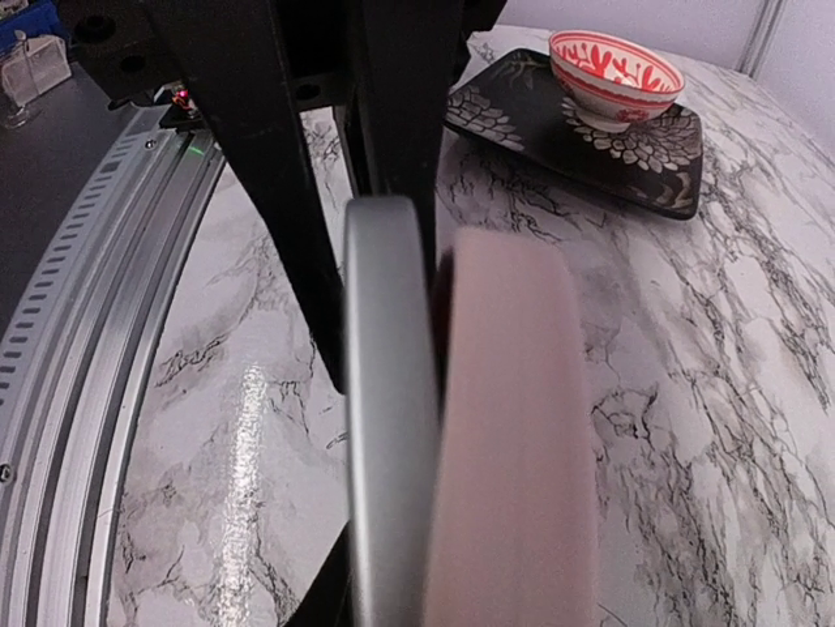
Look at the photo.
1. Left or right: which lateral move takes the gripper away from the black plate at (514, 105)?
left
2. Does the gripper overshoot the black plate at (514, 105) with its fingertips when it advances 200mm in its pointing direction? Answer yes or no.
no
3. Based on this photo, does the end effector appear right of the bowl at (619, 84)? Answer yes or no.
no
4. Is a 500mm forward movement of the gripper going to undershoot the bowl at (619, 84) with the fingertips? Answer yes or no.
no
